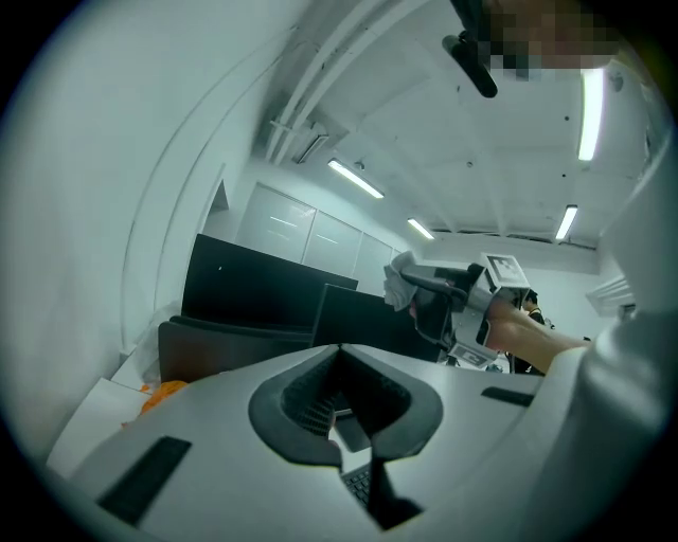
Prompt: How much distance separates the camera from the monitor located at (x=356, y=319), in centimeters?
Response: Approx. 34 cm.

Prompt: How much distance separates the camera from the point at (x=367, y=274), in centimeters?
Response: Approx. 381 cm.

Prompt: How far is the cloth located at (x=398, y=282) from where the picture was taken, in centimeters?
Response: Approx. 27 cm.

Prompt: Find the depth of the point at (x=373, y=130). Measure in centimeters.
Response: Approx. 209 cm.

